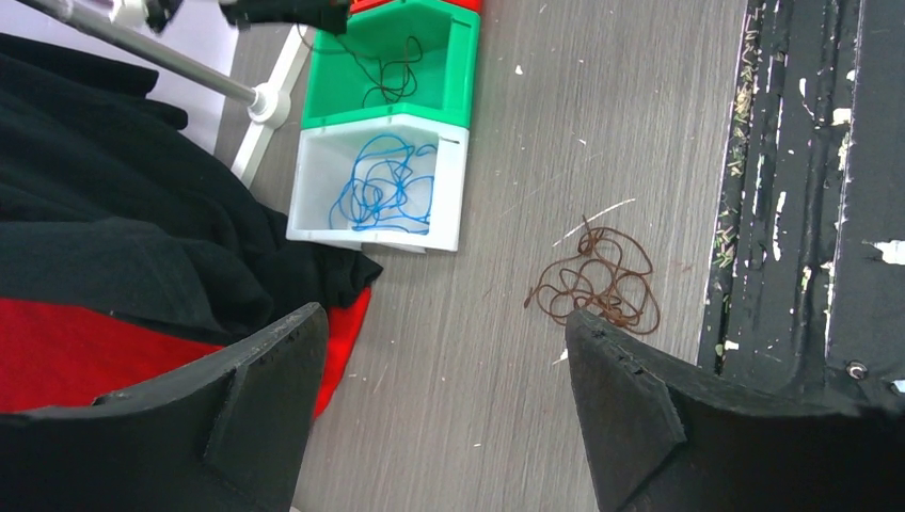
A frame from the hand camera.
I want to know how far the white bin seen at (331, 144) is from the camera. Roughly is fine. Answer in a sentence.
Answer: It's about 20 in away.
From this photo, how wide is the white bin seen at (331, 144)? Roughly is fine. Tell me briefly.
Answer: Around 5 in across.
